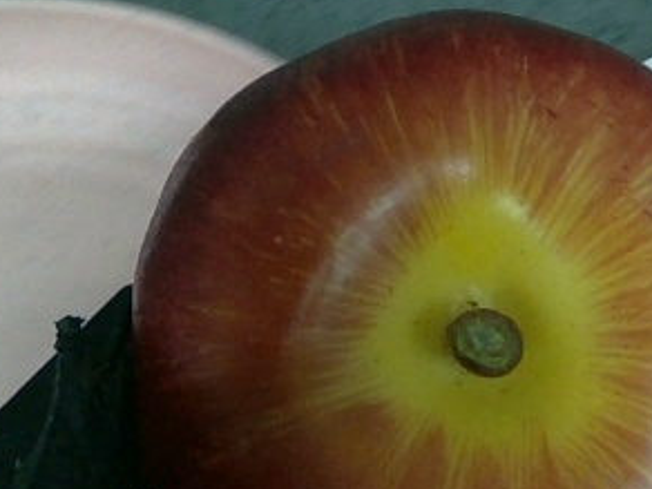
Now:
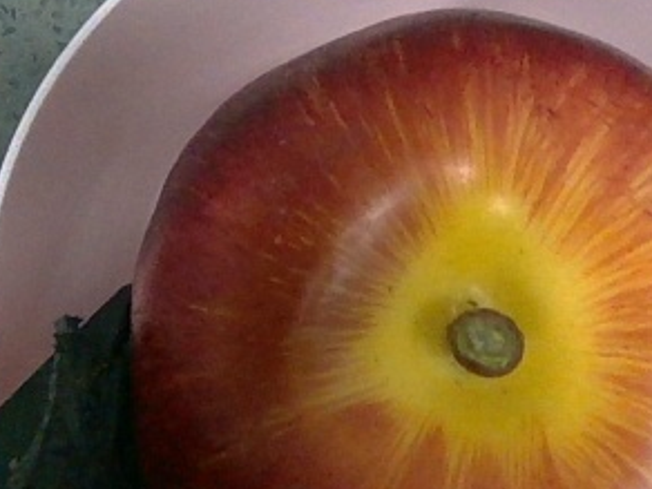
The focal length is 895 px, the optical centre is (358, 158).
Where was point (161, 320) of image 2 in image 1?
on the gripper
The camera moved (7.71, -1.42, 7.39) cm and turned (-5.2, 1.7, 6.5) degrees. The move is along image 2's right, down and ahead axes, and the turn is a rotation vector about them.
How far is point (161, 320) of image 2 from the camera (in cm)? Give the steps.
Match in image 1: it moves with the camera, so can't triangulate
Estimated depth ≈ 8.3 cm
